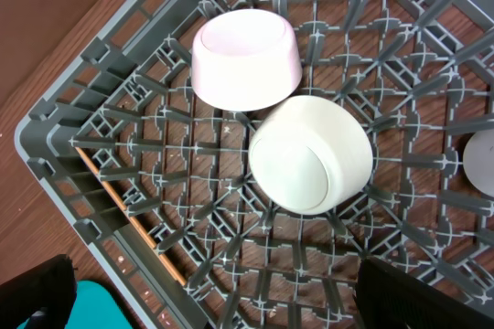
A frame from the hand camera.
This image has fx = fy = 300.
Query: How much distance separates the camera from the dish rack at <224, 261>? A rough figure will do. Write numbers in words.
Result: Three hundred eighty-four millimetres.
Query: Specify the displacement of the fingertips to the pink bowl at <247, 63>, resolved along the gripper's left-right, up-down and forward-back axes. A rough figure will do. Write numbers in words.
Result: Twenty-seven millimetres to the right, forty-two millimetres up and two hundred five millimetres forward.
Query: How far does the arm still need to advance before the fingertips are even with the white bowl at <310, 150>? A rough figure will do. Write numbers in words.
Result: One hundred fifty-nine millimetres.
Query: How far should the hand move laterally to line up with the dish rack at <224, 261>? A rough figure will do. Write numbers in words.
Result: Eleven millimetres to the right.
Query: How far should the hand move laterally to line up with the white bowl at <310, 150>? A rough figure will do. Write numbers in words.
Result: Seventy-nine millimetres to the right.
Query: Figure out the distance from the fingertips to the thin wooden stick at <167, 264>. A rough figure will do. Write numbers in words.
Result: Three hundred twelve millimetres.
